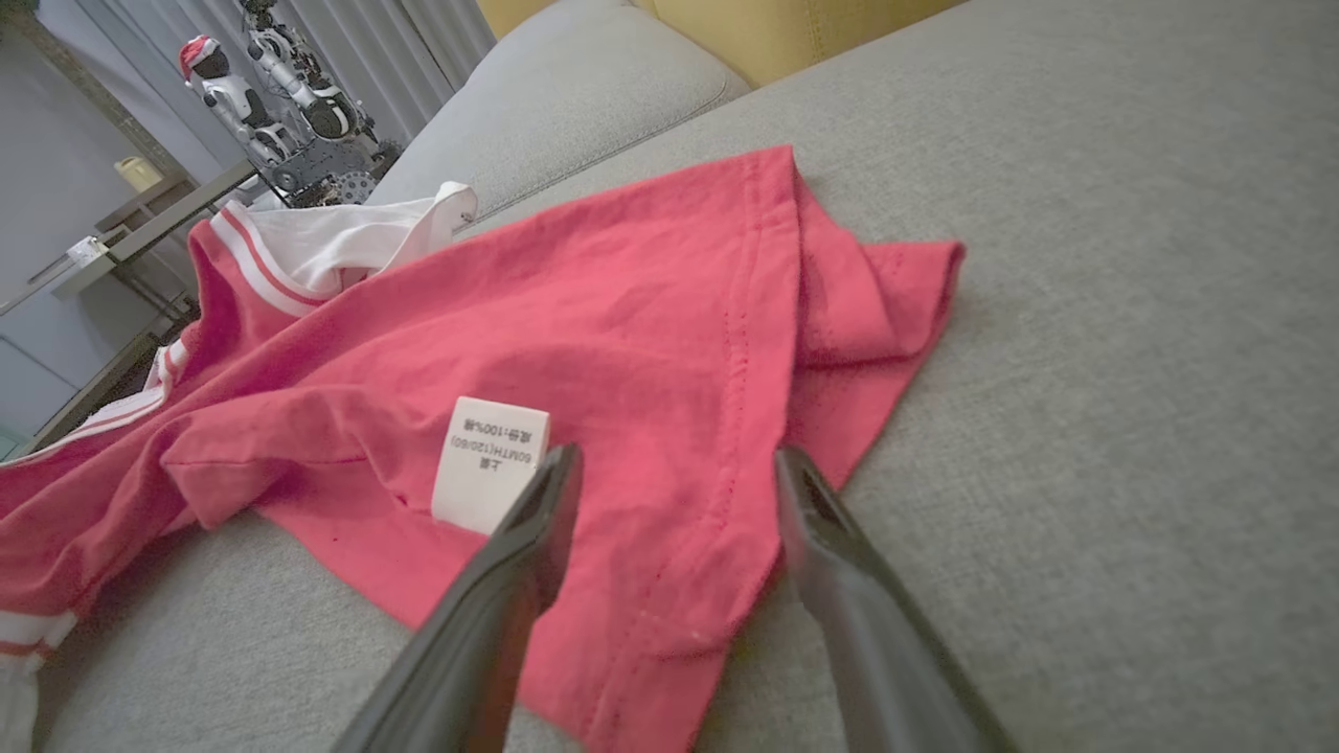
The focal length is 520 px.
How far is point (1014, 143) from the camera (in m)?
0.16
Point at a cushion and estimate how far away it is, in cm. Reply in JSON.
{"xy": [1099, 313], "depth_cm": 10.9}
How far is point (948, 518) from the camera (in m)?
0.10
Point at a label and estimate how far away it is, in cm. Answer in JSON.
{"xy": [490, 459], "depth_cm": 12.2}
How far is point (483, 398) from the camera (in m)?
0.13
